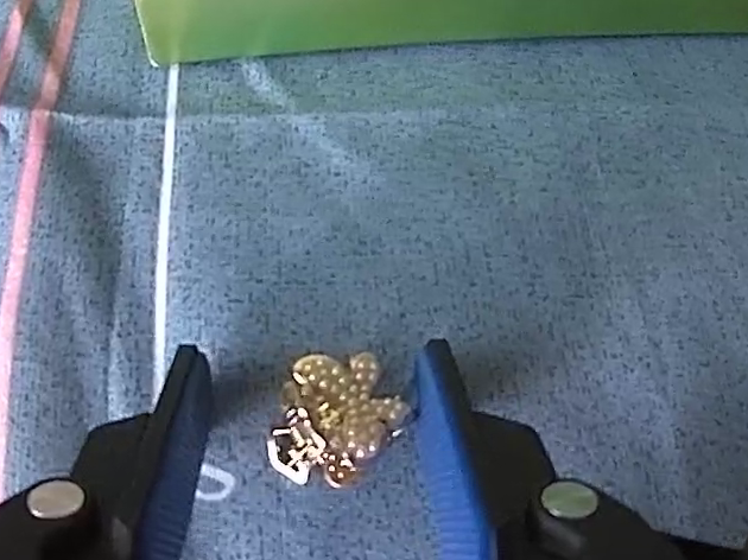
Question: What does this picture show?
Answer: A small gold, beaded, flower-like ornament lies on blue fabric between the two blue-padded jaws of a gripper, with part of a green object at the top.

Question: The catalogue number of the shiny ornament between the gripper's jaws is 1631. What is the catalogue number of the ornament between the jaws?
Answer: 1631

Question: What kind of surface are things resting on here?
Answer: A blue fabric with stripes

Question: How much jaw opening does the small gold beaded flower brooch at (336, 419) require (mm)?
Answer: 21 mm

